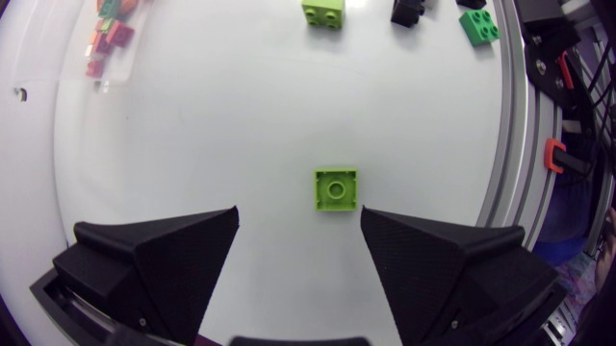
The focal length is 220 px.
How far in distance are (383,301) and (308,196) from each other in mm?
144

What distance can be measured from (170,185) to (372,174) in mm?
208

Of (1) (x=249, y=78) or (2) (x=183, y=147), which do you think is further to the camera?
(2) (x=183, y=147)

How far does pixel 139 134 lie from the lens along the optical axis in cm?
21.5

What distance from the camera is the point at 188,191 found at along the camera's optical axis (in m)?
0.207

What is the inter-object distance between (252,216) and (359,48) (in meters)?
0.178

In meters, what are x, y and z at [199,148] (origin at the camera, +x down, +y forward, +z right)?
(-0.008, 0.198, -0.097)

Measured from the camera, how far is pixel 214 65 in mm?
187

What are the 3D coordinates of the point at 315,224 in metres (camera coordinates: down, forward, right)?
(0.060, 0.185, 0.014)

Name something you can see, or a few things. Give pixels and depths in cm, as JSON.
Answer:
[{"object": "lime green brick", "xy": [335, 188], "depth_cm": 16.3}]

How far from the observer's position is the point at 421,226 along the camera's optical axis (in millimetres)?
62

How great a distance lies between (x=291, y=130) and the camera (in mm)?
180

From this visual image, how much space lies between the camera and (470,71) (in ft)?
0.473

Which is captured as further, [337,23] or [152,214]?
[152,214]

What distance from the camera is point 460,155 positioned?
155mm

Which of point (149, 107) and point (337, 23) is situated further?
point (149, 107)

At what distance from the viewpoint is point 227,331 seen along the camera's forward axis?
0.745 feet

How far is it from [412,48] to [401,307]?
18.6 cm
